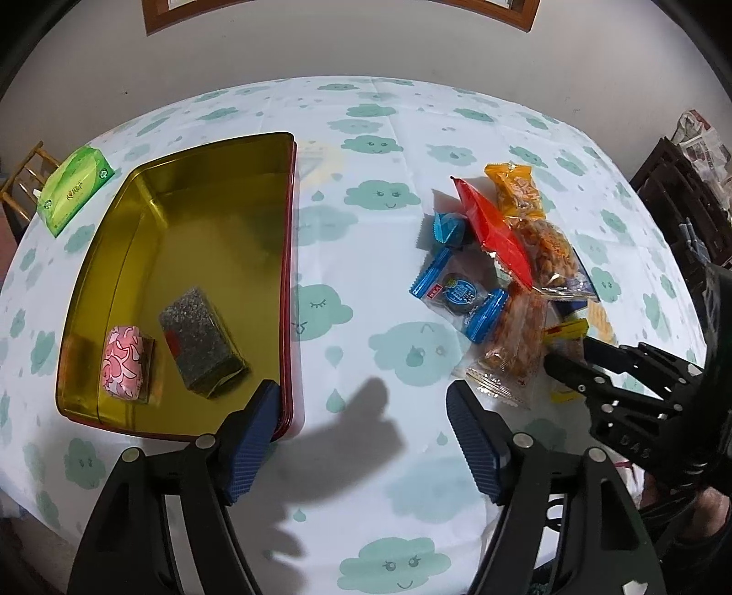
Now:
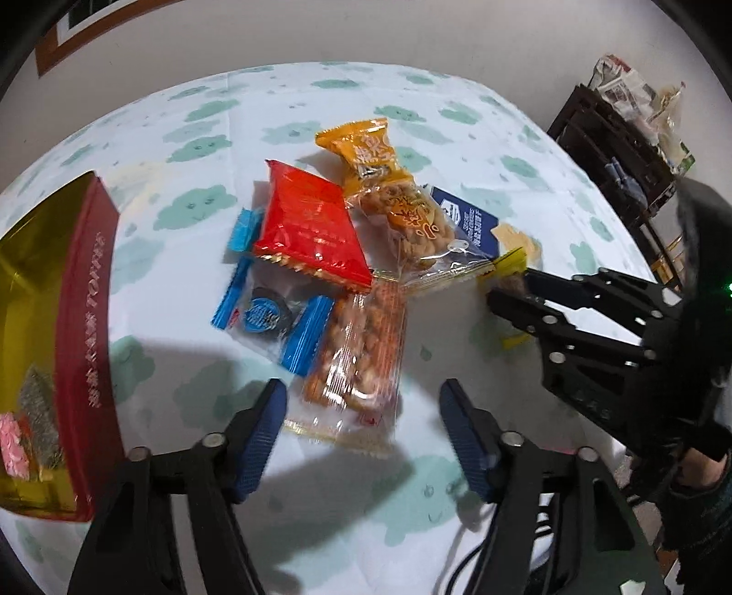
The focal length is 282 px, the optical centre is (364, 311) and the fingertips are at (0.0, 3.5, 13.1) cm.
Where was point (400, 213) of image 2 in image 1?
[549, 241]
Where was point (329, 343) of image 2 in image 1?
[502, 323]
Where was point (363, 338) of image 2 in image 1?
[523, 325]
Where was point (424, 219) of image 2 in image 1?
[563, 251]
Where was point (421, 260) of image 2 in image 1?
[556, 277]
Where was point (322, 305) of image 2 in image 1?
[501, 296]
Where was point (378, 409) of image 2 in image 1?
[528, 375]
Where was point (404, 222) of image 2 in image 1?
[551, 248]
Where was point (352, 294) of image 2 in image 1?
[519, 293]
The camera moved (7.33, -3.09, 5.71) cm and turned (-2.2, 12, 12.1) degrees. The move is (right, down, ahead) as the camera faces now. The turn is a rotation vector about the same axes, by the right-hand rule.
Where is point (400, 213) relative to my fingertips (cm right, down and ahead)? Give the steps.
Same point in image 1: (549, 241)
Lens distortion: too large to triangulate
Depth: about 15.5 cm
Right of the camera: about 2.1 cm
Down from the camera: about -5.6 cm
Offset = (right, down, depth) - fingertips = (2.1, -5.6, 15.5) - (0.0, 3.5, 13.1) = (2.1, -9.1, 2.4) cm
Between the fingers? no
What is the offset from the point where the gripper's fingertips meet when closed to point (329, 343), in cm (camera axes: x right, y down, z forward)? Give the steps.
Same point in image 1: (502, 323)
Lens distortion: too large to triangulate
Depth: about 13.8 cm
Right of the camera = (x - centre x) * depth / focal length = (329 - 364) * 13.8 / 282 = -1.7 cm
Down from the camera = (y - centre y) * depth / focal length = (343 - 311) * 13.8 / 282 = 1.6 cm
Offset = (right, down, depth) - fingertips = (-1.7, 1.6, 13.8) - (0.0, 3.5, 13.1) = (-1.7, -1.9, 0.7) cm
Between the fingers? maybe
